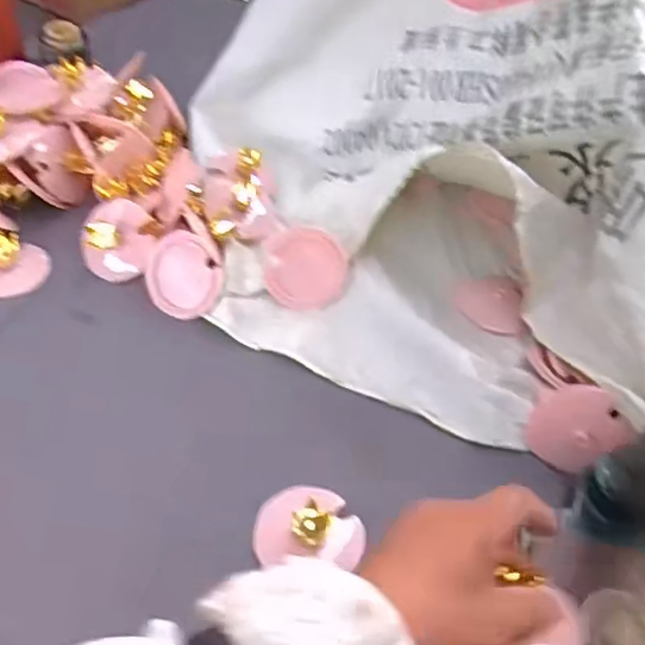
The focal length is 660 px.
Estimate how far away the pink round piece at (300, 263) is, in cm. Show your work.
Endpoints: (263, 268), (349, 268)
Actual size ~ 8.1 cm
Size in the image = 349 - 263 = 86 px
Distance = focal length * actual size / size in the image = 660 * 8.1 / 86 = 62.2 cm
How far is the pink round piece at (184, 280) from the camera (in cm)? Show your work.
Endpoints: (184, 230), (184, 320)
Actual size ~ 8.2 cm
Size in the image = 320 - 230 = 90 px
Distance = focal length * actual size / size in the image = 660 * 8.2 / 90 = 60.1 cm
